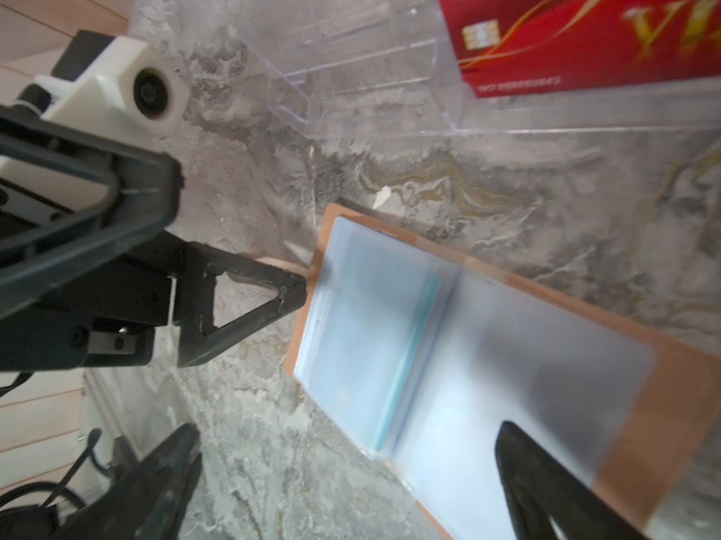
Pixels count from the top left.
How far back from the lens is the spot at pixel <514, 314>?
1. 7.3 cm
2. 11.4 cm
2
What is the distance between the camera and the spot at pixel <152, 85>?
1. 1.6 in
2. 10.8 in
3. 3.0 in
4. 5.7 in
4
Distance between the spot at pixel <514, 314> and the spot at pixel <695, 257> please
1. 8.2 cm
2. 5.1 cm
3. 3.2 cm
2
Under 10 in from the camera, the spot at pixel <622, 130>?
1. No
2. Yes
2
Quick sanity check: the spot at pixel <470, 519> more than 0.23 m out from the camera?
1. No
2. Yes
1
